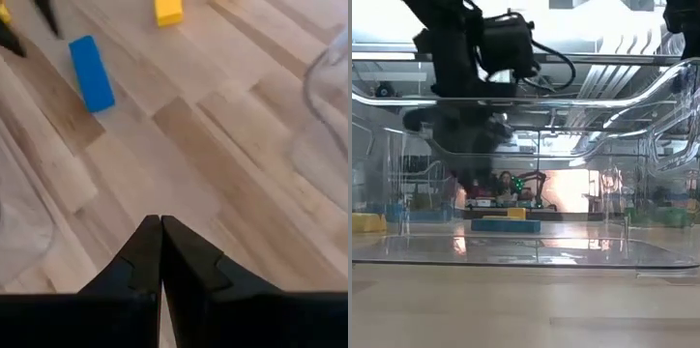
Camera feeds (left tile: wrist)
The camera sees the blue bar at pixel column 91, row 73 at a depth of 33.4cm.
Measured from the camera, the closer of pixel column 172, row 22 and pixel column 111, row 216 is pixel column 111, row 216.
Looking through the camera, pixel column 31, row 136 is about 33.7cm away.
